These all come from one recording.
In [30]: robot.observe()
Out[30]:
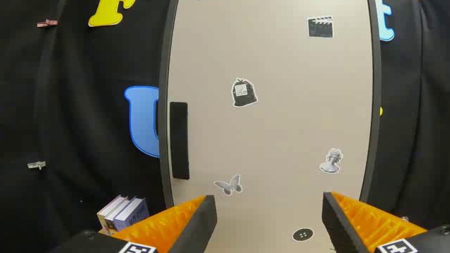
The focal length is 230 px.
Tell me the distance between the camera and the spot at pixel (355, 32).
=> About 326 mm.
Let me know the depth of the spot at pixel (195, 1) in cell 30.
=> About 361 mm.
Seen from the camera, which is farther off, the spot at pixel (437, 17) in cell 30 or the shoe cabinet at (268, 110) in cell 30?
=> The spot at pixel (437, 17) in cell 30.
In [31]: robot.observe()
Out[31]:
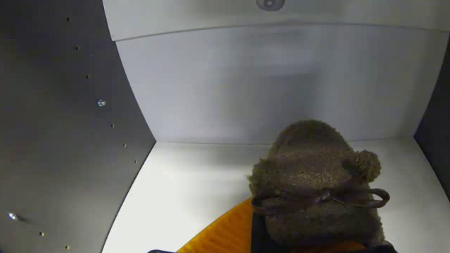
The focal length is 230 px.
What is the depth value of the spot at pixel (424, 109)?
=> About 186 mm.
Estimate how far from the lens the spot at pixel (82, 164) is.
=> About 179 mm.
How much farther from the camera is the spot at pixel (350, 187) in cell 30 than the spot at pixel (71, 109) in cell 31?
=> 203 mm.
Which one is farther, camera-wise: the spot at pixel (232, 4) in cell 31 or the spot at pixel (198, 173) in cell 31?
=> The spot at pixel (198, 173) in cell 31.
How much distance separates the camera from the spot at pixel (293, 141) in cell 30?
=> About 374 mm.
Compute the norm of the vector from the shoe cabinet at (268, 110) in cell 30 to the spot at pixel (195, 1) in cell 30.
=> About 261 mm.
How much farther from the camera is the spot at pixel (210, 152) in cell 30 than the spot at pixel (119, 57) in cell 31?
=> 173 mm.
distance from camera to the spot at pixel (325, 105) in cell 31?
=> About 211 mm.
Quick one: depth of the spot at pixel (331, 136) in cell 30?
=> About 363 mm.
